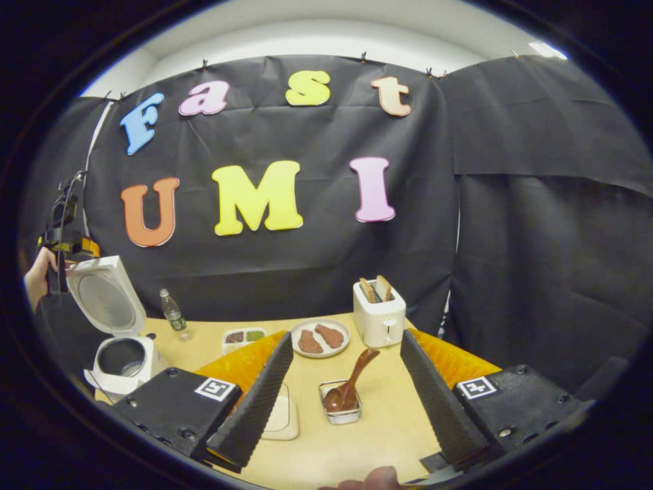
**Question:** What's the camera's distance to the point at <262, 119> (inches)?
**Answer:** 29.8 inches.

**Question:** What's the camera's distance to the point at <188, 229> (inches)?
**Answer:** 29.8 inches.

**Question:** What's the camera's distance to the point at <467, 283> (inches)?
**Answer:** 35.1 inches.

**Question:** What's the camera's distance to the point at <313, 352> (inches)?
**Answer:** 23.0 inches.

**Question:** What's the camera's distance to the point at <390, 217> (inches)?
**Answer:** 35.8 inches.

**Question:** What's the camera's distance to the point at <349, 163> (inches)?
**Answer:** 33.7 inches.

